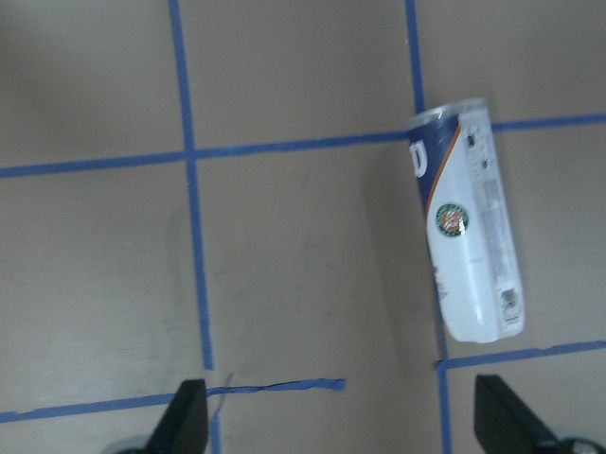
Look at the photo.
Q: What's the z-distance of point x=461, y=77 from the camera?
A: Approx. 457 millimetres.
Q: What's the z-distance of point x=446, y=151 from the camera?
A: Approx. 384 millimetres.
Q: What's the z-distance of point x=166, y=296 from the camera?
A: Approx. 436 millimetres.
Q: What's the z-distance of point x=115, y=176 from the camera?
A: Approx. 432 millimetres.
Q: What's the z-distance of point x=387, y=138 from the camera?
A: Approx. 452 millimetres.
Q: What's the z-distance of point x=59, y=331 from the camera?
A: Approx. 428 millimetres.
